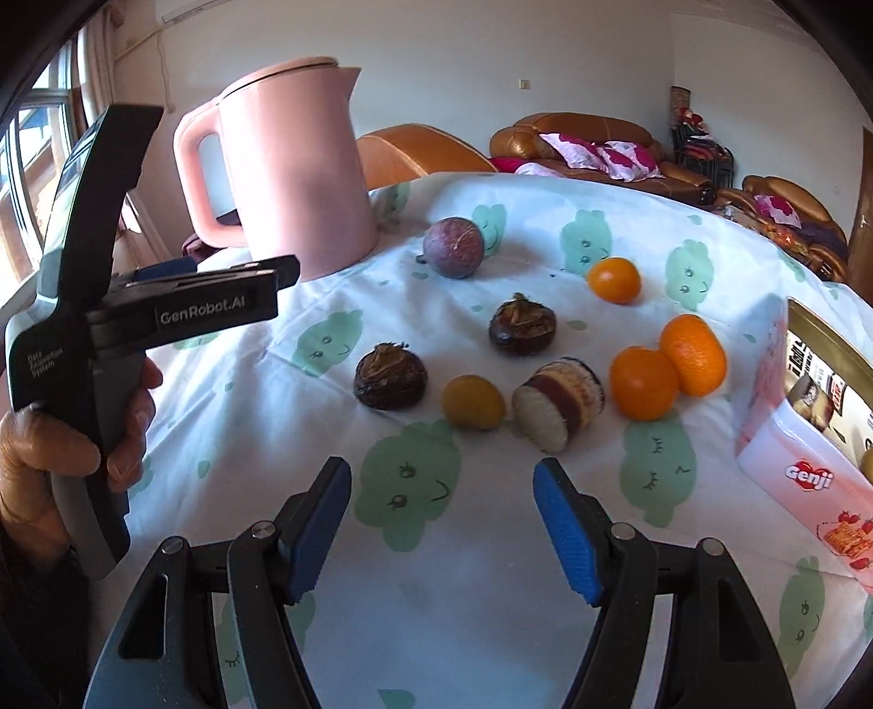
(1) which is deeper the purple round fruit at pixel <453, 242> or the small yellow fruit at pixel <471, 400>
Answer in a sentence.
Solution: Of the pair the purple round fruit at pixel <453, 242> and the small yellow fruit at pixel <471, 400>, the one farther out is the purple round fruit.
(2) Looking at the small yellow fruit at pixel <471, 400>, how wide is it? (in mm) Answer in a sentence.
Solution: The small yellow fruit at pixel <471, 400> has a width of 29 millimeters.
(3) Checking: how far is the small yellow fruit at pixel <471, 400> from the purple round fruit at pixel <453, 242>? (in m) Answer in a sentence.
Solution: The small yellow fruit at pixel <471, 400> and the purple round fruit at pixel <453, 242> sit about 0.133 meters from each other.
